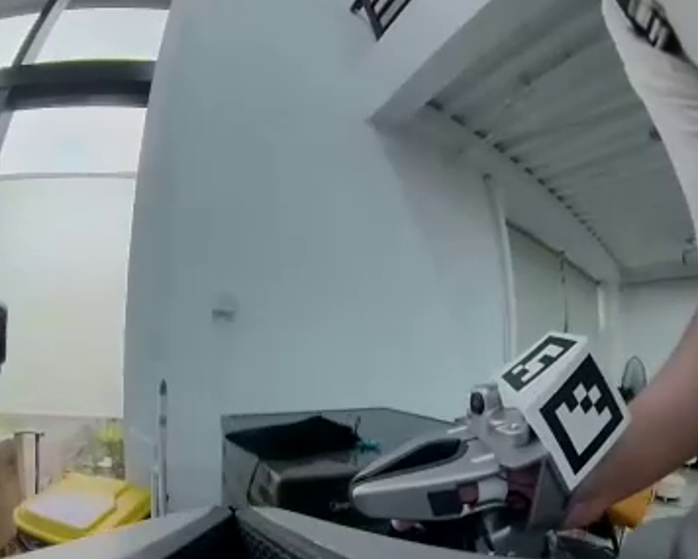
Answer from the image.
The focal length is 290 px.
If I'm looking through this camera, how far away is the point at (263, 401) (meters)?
Roughly 1.0 m
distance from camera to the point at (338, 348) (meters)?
Roughly 1.3 m
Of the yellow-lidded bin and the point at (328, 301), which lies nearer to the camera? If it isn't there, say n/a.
The yellow-lidded bin
